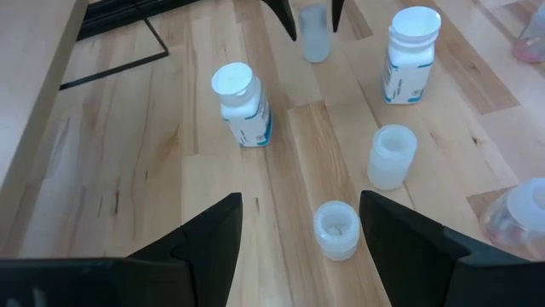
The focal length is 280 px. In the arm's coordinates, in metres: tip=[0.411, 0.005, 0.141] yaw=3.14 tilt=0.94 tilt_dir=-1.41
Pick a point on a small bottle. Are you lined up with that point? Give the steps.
Small bottle: pixel (337, 228)
Where the gripper would land if it went straight down: (326, 272)
Gap right in the image ≈ 0.013 m
Gap up in the image ≈ 0.018 m
Image right, in the arm's axes = (cos(yaw), sin(yaw)) = (cos(3.14), sin(3.14)) = (-1.000, 0.002)
Image up, in the arm's axes = (-sin(yaw), cos(yaw)) = (-0.002, -1.000)
Move = gap right × image right + gap up × image up = 0.013 × (-1.000, 0.002) + 0.018 × (-0.002, -1.000) = (-0.013, -0.018) m
Goal = tip + move = (0.411, 0.005) + (-0.013, -0.018) = (0.398, -0.013) m
Distance to move = √((-0.013)² + (-0.018)²) = 0.022 m
Lined up (within 0.02 m)? 0.022 ≥ 0.02, so no
